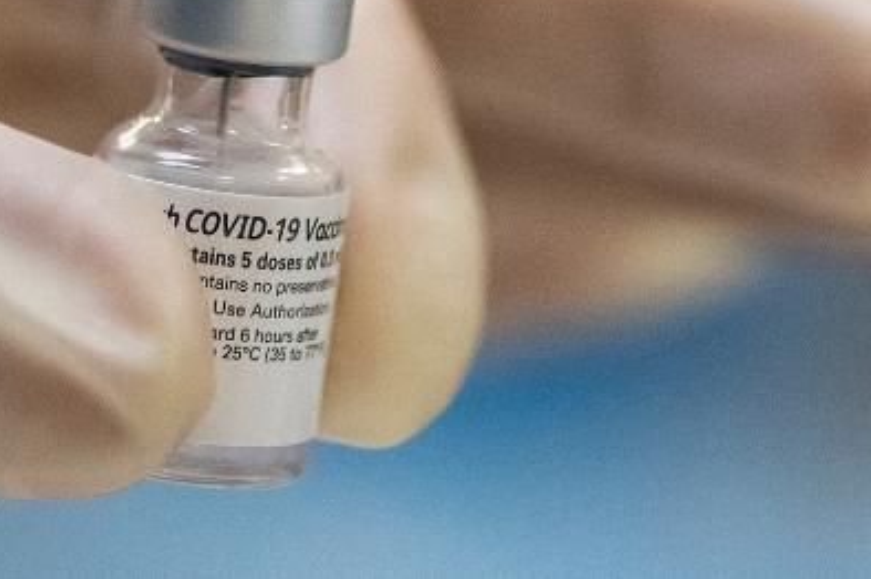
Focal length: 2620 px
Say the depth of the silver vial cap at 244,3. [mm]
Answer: roughly 162 mm
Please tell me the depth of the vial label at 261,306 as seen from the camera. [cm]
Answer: roughly 16.7 cm
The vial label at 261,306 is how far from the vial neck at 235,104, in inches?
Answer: roughly 0.6 in
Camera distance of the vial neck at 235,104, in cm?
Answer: roughly 17.2 cm
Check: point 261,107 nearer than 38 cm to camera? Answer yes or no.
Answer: yes
